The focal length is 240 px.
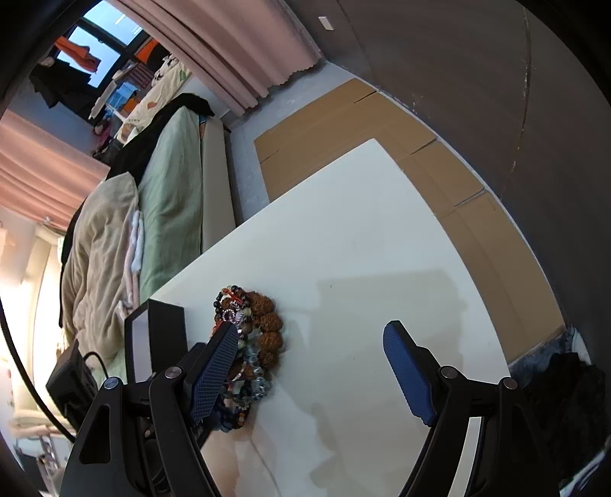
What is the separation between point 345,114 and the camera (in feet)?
2.893

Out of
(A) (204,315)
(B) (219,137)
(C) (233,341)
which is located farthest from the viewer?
(B) (219,137)

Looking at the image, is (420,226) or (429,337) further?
(420,226)

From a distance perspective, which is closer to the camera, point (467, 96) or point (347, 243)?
point (347, 243)

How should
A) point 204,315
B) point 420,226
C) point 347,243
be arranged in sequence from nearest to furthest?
point 420,226, point 347,243, point 204,315

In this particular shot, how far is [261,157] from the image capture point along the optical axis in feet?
3.499

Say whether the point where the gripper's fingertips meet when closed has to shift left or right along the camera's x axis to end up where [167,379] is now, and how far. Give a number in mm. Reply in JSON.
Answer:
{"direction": "left", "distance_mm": 52}

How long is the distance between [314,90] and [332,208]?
1250 millimetres

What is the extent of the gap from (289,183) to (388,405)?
0.885m

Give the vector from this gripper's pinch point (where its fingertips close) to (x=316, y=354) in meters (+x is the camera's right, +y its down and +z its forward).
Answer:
(0.005, 0.039, 0.056)

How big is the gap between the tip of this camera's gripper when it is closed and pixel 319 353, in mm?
67

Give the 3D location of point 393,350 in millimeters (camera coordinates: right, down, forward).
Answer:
(39, 40, 98)

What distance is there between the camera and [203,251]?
59.8cm

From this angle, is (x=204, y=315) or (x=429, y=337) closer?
(x=429, y=337)

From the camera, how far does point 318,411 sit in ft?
0.548

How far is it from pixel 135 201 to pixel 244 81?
107.4 cm

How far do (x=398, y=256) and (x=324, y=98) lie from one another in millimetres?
1175

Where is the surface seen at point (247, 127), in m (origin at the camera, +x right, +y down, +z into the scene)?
(-0.386, -0.849, 1.268)

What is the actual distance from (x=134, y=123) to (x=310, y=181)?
1699mm

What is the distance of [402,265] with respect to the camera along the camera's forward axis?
0.558ft

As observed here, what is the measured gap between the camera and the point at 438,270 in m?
0.154

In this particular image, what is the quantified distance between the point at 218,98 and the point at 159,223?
1137mm

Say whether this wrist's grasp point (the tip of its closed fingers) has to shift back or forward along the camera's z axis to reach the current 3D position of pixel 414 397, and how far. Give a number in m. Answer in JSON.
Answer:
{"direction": "back", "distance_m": 0.058}

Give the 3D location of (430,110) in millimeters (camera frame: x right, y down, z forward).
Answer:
(402, -501, 577)

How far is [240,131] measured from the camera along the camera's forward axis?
1.296 meters

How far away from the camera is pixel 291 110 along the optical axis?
1.094m

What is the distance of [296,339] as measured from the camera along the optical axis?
0.198 metres
